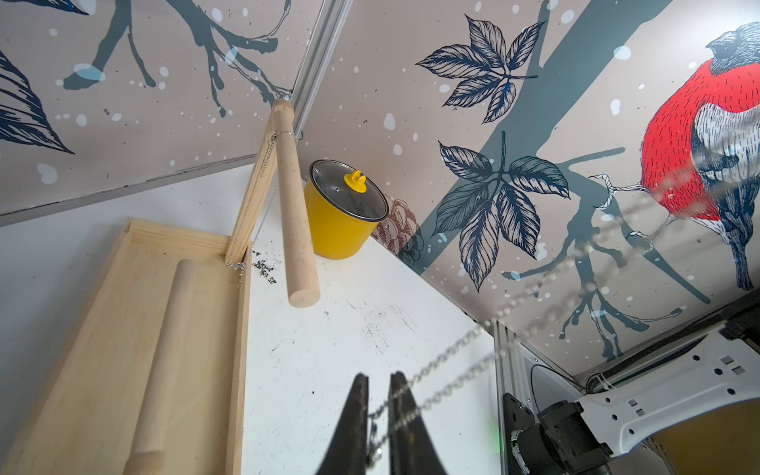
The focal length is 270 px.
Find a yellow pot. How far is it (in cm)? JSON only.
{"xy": [337, 230], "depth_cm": 48.8}
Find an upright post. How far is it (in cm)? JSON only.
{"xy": [250, 198], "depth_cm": 34.9}
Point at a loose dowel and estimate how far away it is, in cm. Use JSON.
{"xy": [165, 349], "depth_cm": 17.8}
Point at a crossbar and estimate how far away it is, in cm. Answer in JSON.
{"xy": [295, 214], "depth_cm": 18.2}
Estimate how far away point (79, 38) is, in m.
0.297
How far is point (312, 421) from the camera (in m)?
0.330
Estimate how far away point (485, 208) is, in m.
0.614
